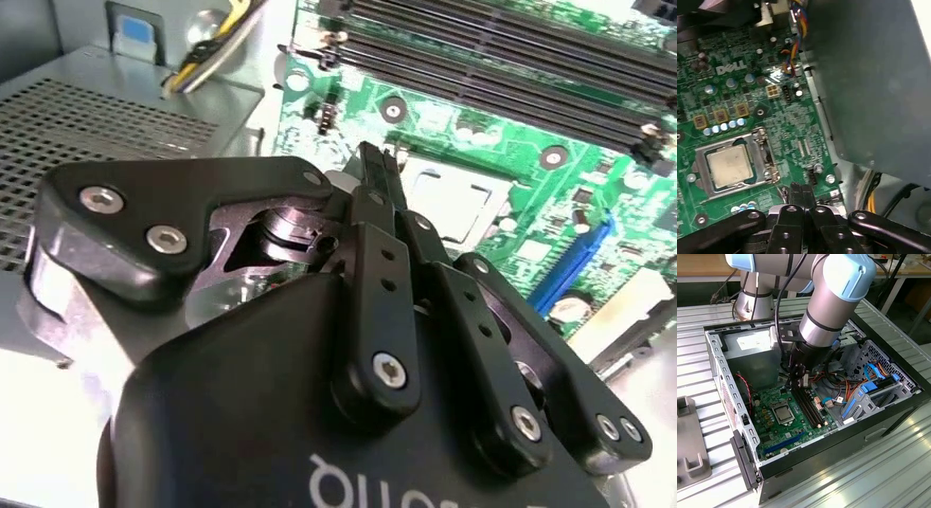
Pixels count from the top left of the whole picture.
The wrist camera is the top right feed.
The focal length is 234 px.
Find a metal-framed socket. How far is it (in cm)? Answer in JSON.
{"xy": [765, 154], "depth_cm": 21.0}
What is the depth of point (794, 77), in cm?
21.8
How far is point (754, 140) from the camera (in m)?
0.210
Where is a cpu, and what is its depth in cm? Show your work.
Location: (728, 167)
Opposite edges: (710, 171), (748, 160)
Size in pixels = sqrt((748 - 710)^2 + (171 - 160)^2) = 40 px
Real size ≈ 3.4 cm
Distance = focal length * real size / size in pixels = 234 * 3.4 / 40 = 19.9 cm
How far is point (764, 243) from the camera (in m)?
0.098
